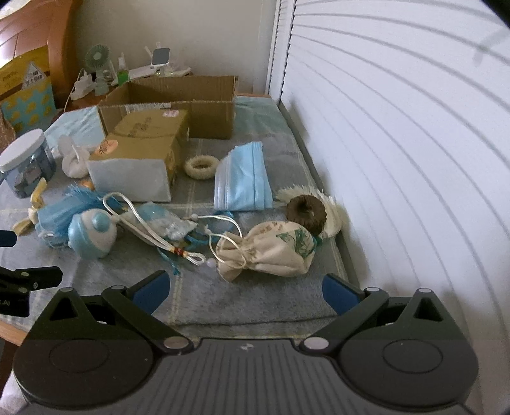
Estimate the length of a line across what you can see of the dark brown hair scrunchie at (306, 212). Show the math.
Actual size ~ 4.5 cm
Edge pixels: (289, 201), (326, 223)
Size in pixels = sqrt((326 - 289)**2 + (223 - 201)**2) = 43 px
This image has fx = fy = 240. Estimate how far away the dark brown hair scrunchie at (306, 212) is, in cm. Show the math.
Distance = focal length * actual size / size in pixels = 240 * 4.5 / 43 = 25.1 cm
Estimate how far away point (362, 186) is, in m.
0.21
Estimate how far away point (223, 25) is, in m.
0.75
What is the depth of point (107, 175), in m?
0.23
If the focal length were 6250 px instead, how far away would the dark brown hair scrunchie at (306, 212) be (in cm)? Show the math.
Distance = focal length * actual size / size in pixels = 6250 * 4.5 / 43 = 654.1 cm
